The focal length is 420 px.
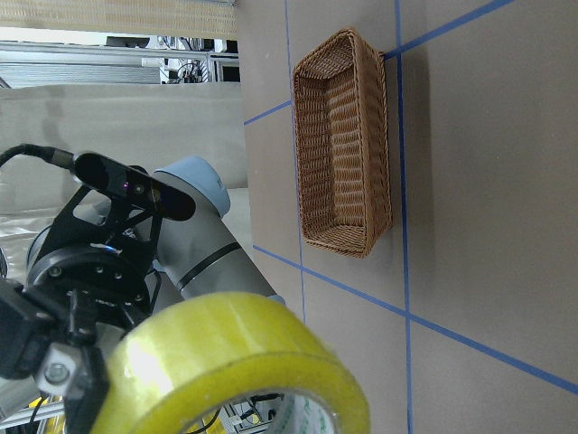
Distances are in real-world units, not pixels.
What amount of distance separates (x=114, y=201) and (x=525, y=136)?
0.405 metres

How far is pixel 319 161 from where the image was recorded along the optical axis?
803 mm

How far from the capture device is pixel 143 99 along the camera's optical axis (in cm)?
175.7

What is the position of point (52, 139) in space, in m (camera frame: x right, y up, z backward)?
(-0.925, 0.297, -1.627)

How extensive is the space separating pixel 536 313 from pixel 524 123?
0.662ft

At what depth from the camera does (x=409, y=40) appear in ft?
1.919

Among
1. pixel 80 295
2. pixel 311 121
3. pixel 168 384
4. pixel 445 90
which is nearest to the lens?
pixel 168 384

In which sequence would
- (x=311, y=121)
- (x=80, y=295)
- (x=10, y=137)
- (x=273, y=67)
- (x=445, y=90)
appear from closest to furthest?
(x=80, y=295) < (x=445, y=90) < (x=311, y=121) < (x=273, y=67) < (x=10, y=137)

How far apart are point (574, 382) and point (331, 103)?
0.565 m

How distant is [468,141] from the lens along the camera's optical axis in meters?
0.506

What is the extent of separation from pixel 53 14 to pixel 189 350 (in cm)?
176.1

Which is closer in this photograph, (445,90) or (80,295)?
(80,295)

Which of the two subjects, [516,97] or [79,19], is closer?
[516,97]

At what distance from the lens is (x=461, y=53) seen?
50.4 centimetres

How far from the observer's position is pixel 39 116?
161.4 centimetres

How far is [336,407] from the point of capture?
0.255 meters

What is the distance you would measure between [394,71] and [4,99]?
5.181 feet

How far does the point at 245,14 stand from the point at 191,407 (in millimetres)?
1244

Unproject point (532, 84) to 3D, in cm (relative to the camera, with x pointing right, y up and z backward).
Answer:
(24.8, 13.4, -42.3)

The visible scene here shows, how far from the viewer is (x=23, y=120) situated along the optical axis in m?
1.593

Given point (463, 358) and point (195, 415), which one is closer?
point (195, 415)

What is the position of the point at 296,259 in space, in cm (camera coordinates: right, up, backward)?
(1.9, -10.8, -104.0)

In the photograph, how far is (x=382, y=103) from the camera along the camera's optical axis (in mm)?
638
